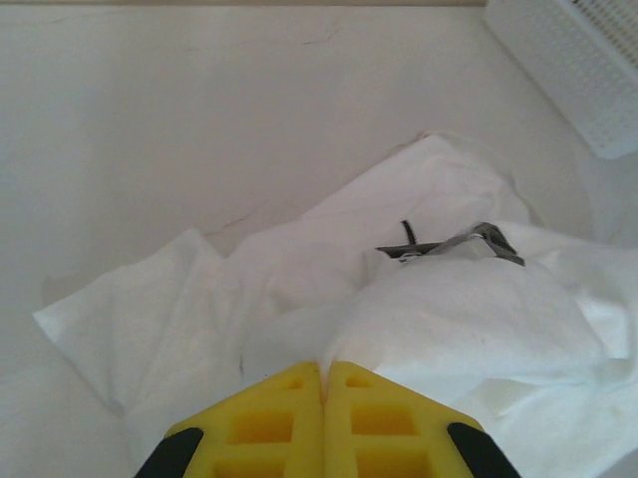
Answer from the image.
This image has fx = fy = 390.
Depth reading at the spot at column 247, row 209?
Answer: 351 mm
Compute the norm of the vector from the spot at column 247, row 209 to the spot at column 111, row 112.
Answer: 158 mm
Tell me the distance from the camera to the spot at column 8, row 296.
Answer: 276 mm
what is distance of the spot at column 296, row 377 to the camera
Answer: 83 mm
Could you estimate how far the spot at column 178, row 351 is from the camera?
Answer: 287 mm
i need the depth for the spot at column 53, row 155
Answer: 328 mm
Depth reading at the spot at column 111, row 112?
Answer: 360 mm
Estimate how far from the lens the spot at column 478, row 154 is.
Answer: 450 mm
